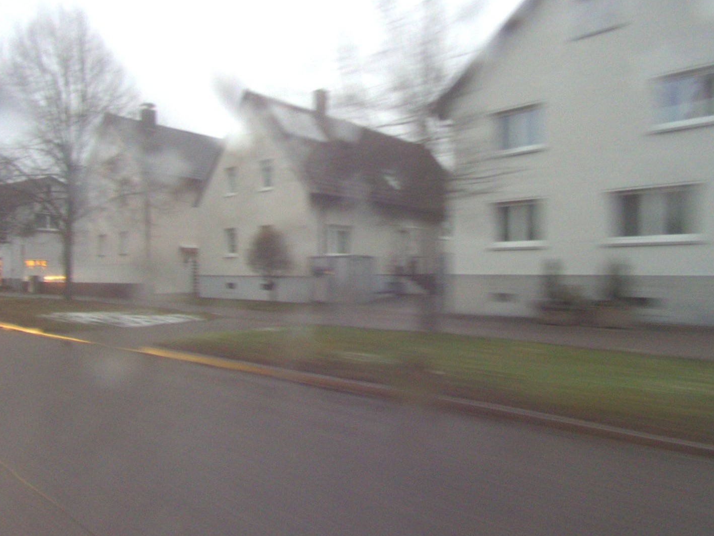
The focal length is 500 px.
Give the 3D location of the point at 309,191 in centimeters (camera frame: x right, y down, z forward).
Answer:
(-198, -303, 2046)

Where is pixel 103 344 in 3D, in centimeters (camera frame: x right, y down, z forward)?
(-541, 157, 1043)

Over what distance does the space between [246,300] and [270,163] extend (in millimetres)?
5983

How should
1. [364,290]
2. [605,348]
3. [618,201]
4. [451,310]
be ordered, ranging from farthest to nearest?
[364,290] > [451,310] > [618,201] > [605,348]

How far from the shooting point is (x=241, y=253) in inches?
900

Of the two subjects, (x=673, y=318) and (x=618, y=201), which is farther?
(x=618, y=201)

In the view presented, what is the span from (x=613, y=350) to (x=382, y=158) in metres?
5.20

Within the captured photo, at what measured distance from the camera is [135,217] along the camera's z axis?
2768 centimetres

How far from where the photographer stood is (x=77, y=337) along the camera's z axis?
11434 millimetres

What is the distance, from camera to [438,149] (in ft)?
32.6

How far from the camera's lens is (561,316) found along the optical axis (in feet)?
41.5

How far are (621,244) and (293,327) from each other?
8.51 metres

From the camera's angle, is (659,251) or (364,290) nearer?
(659,251)

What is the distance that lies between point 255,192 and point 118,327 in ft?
34.5

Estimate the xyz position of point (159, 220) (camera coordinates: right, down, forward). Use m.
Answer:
(-11.31, -2.60, 28.01)

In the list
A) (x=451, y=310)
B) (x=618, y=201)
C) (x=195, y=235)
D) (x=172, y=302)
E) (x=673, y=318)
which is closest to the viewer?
(x=673, y=318)

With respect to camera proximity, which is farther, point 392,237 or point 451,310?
point 392,237

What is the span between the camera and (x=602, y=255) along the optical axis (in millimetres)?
13357

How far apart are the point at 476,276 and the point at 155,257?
64.0 ft

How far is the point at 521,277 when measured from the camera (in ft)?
48.2

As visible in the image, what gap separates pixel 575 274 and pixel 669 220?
2464 mm

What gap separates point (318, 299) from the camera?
20.3 m

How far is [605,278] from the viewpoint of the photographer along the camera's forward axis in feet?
43.5
